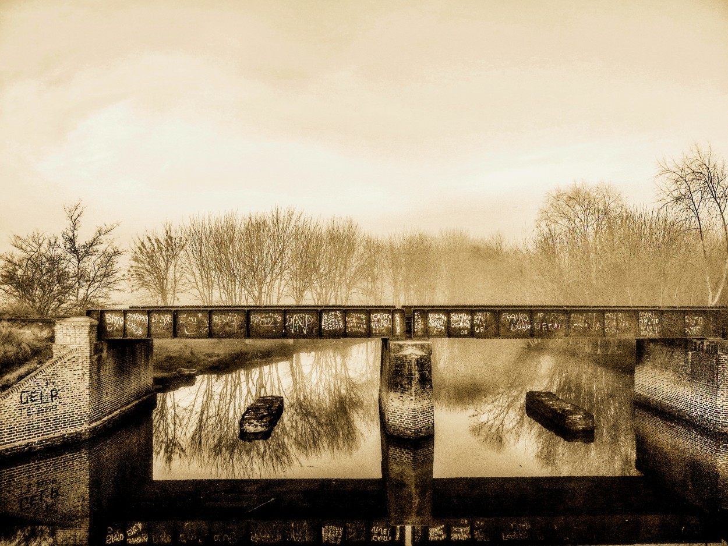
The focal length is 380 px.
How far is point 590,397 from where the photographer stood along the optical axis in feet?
57.3

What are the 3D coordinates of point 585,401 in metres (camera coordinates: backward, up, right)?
(-16.94, -5.70, 9.82)

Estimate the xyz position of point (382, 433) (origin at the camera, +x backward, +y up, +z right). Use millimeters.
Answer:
(-13500, -5681, 650)

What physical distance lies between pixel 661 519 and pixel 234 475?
10.5m

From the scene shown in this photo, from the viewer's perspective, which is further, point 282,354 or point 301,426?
point 282,354

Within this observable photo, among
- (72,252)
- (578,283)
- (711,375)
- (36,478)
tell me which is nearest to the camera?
(36,478)

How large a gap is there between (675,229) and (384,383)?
70.1ft

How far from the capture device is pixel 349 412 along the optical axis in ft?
52.3

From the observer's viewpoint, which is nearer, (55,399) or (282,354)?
(55,399)

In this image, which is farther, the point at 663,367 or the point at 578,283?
the point at 578,283

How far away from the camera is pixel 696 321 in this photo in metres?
14.2

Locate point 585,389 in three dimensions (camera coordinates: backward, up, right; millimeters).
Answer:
(-18891, -5785, 10950)

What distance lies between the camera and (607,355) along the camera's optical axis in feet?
82.5

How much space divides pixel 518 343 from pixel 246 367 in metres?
22.7

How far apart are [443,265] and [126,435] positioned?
42.3 m

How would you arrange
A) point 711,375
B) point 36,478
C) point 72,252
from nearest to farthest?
point 36,478, point 711,375, point 72,252

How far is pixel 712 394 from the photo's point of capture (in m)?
12.7

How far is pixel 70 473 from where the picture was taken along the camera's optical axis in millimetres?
10312

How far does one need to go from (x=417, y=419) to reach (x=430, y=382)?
1.24m

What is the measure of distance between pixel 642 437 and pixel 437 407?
7160 mm

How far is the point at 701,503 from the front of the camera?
9.24 metres

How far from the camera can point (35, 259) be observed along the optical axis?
20.3 m

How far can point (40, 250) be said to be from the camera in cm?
2069
